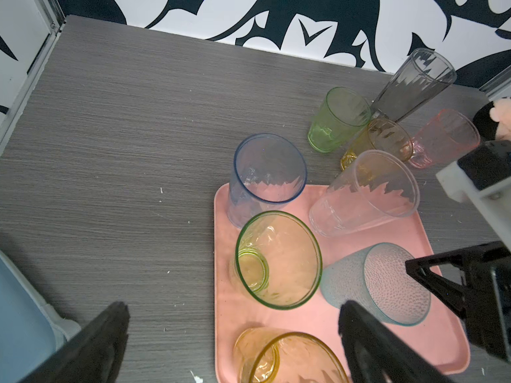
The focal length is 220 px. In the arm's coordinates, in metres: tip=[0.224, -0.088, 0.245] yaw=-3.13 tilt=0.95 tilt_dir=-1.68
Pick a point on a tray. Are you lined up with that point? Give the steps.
Tray: at (436, 338)
Going straight down, the gripper lands at: (201, 313)
Gap right in the image ~ 0.356 m
Gap up in the image ~ -0.037 m
Image right, in the arm's axes = (cos(yaw), sin(yaw)) = (cos(-3.13), sin(-3.13)) = (-1.000, -0.012)
Image up, in the arm's axes = (-sin(yaw), cos(yaw)) = (0.012, -1.000)
Move = gap right * image right + gap up * image up = 0.356 * (-1.000, -0.012) + (-0.037) * (0.012, -1.000) = (-0.356, 0.033) m
Target = tip + move = (0.224, -0.088) + (-0.356, 0.033) = (-0.132, -0.055) m
Distance to move = sqrt((-0.356)**2 + 0.033**2) = 0.358 m
Lined up (within 0.02 m)? 0.358 >= 0.02, so no
